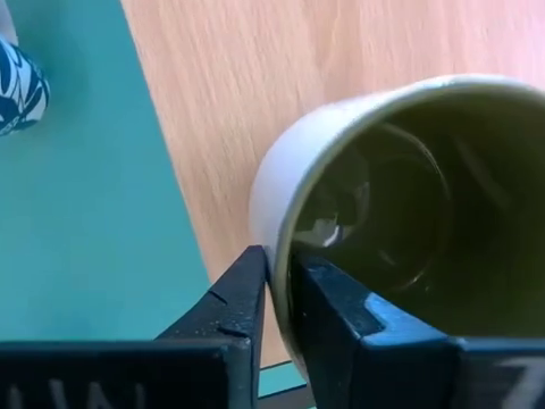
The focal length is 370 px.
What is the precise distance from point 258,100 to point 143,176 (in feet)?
0.60

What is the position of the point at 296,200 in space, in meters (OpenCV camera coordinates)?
(0.006, -0.001, 0.091)

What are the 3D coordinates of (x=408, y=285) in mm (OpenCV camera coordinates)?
(56, 33, 155)

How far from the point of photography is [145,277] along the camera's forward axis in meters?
0.34

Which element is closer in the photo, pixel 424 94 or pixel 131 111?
pixel 424 94

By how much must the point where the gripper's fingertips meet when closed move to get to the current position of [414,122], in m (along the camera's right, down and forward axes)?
(0.049, -0.050, 0.032)

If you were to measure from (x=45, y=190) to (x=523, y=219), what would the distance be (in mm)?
343

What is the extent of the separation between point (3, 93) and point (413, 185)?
0.25 m

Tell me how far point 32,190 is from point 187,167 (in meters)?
0.22

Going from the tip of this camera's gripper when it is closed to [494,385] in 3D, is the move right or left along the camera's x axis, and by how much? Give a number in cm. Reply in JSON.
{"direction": "right", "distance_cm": 1.8}

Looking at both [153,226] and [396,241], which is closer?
[396,241]

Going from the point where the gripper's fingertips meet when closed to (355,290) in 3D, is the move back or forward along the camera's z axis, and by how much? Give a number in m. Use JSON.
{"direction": "back", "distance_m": 0.031}

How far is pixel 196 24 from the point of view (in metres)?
0.17

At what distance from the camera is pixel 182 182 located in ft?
0.59

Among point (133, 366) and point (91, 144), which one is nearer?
point (133, 366)

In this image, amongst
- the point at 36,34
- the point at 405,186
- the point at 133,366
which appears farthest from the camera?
the point at 36,34

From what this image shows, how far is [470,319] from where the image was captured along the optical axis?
0.13 m

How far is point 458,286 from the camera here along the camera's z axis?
14.5cm

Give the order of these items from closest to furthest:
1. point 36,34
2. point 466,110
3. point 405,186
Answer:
point 466,110
point 405,186
point 36,34

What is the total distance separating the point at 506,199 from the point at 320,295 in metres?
0.09

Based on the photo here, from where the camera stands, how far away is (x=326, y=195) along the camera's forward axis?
15.5cm

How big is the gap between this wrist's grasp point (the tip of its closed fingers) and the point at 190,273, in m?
0.25

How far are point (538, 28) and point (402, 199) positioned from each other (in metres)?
0.11

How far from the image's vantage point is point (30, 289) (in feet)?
1.08

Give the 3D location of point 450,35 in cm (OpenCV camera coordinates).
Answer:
(8.6, -8.2, 18.2)

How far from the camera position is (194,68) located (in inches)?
6.85

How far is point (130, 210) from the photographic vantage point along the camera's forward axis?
0.33m
